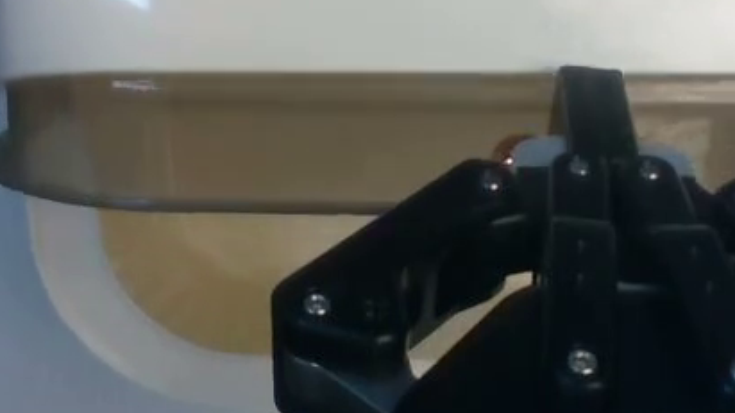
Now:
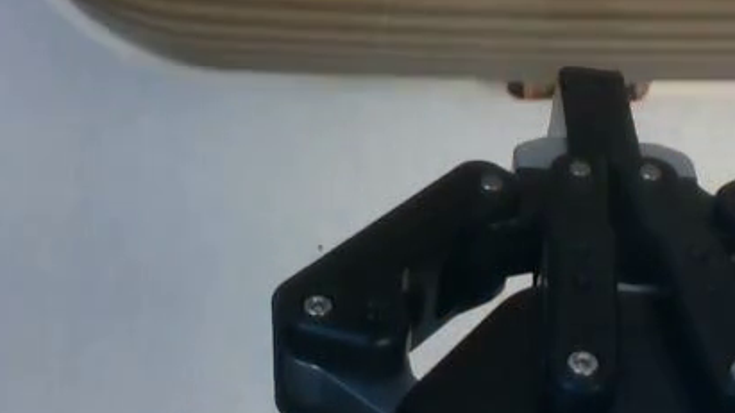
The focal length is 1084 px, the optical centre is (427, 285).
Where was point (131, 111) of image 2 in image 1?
out of view
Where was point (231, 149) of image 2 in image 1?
out of view
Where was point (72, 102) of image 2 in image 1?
out of view
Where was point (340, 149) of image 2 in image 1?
out of view
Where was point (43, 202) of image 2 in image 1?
out of view
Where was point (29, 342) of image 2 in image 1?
out of view
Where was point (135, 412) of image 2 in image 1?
out of view
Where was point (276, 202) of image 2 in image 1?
out of view
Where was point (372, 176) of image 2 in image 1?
out of view
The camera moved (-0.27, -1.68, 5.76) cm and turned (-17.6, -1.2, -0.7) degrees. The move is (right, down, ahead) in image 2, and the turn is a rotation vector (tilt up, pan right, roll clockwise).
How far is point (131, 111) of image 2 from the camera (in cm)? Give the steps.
Same point in image 1: out of view, so can't triangulate
Estimated depth ≈ 49.5 cm
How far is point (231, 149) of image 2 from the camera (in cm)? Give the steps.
Same point in image 1: out of view, so can't triangulate
Estimated depth ≈ 50.3 cm
